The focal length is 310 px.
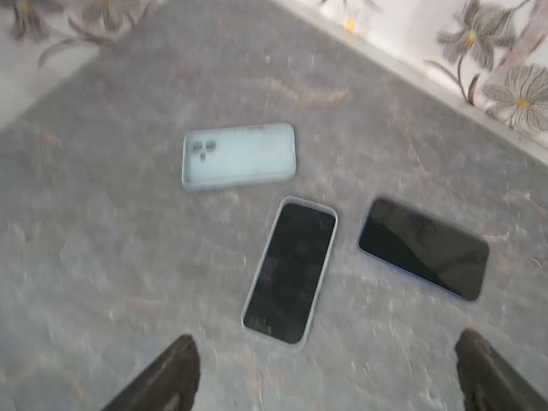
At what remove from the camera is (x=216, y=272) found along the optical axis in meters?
0.390

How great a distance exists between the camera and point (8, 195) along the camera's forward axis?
1.552ft

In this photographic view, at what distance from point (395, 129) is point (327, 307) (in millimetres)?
239

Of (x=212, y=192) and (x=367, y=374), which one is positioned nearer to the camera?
(x=367, y=374)

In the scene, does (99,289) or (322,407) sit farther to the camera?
(99,289)

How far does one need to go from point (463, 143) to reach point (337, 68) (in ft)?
0.698

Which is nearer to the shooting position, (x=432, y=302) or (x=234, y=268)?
(x=432, y=302)

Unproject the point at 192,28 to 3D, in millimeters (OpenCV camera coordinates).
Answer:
(-132, -279, 523)

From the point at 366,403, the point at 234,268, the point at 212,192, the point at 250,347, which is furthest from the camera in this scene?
the point at 212,192

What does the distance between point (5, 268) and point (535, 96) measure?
2.280ft

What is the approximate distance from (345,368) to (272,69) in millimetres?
394

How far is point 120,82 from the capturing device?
509 mm

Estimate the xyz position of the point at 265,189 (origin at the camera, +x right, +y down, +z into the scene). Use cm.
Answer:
(-0.7, -2.1, 41.1)

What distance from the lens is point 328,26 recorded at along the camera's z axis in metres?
0.492

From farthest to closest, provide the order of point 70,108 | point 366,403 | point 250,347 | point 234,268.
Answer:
point 70,108, point 234,268, point 250,347, point 366,403

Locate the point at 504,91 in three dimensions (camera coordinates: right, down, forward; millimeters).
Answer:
(318, -147, 370)

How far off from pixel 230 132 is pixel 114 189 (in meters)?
0.165

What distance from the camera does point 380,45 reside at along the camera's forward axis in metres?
0.467

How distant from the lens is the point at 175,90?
48.7cm

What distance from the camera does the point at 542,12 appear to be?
0.276 m

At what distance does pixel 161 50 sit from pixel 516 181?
22.11 inches

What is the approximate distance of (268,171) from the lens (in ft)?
1.363

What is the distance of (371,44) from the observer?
18.57 inches
